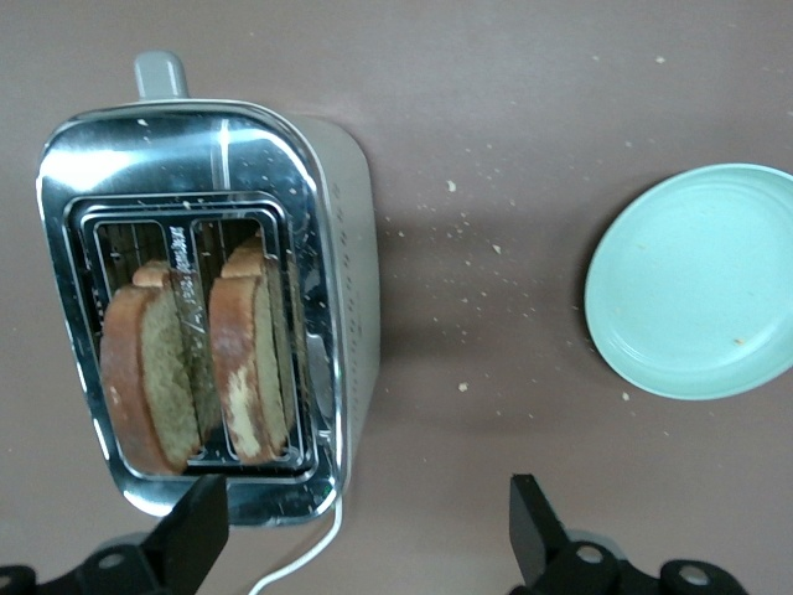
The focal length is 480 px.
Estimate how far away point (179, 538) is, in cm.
11.7
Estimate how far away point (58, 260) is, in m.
0.25
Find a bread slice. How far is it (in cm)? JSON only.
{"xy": [141, 352], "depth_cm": 22.0}
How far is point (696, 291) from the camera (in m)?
0.41
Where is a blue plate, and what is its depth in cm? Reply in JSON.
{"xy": [689, 296], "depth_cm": 40.9}
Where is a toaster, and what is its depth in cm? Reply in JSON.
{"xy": [169, 176], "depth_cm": 23.0}
